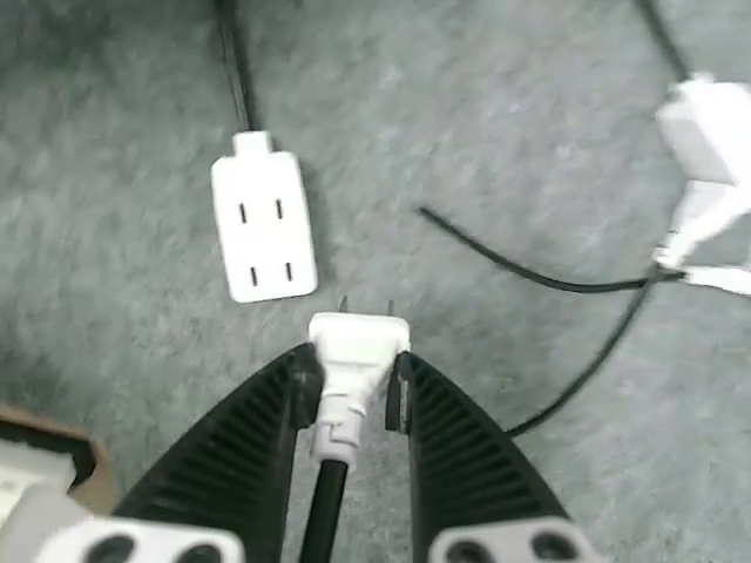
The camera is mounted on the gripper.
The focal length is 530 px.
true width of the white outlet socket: 3.0 cm
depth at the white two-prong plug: 12.5 cm
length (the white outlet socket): 5.6 cm
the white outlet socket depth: 17.7 cm
